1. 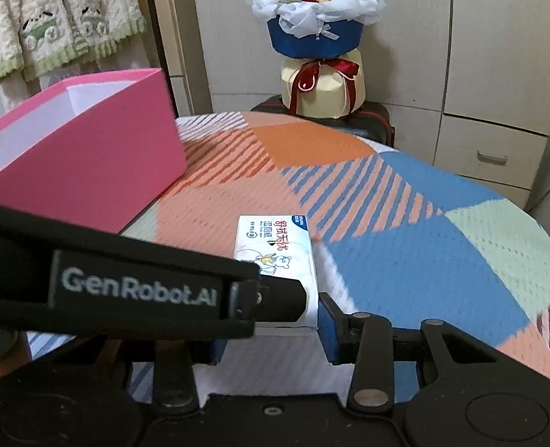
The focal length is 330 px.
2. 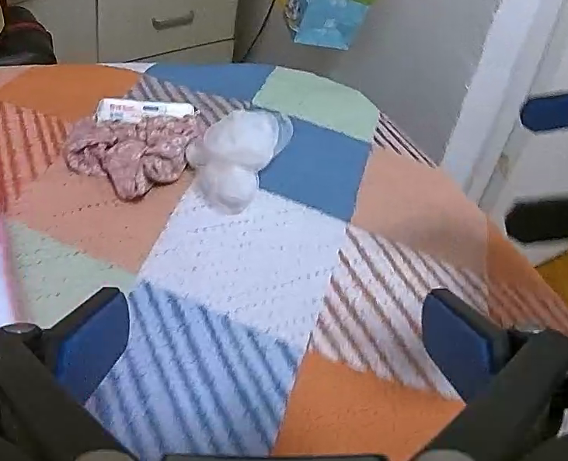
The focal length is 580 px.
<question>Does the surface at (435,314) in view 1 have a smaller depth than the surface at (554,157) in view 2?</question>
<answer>Yes</answer>
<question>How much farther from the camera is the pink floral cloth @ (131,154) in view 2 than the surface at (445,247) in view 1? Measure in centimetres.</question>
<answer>19.1 cm</answer>
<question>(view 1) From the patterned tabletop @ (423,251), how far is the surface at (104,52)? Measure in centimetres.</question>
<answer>111.1 cm</answer>
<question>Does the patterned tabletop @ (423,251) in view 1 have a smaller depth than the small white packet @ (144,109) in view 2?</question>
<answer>Yes</answer>
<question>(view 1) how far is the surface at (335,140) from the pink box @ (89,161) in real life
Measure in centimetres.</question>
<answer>27.5 cm</answer>
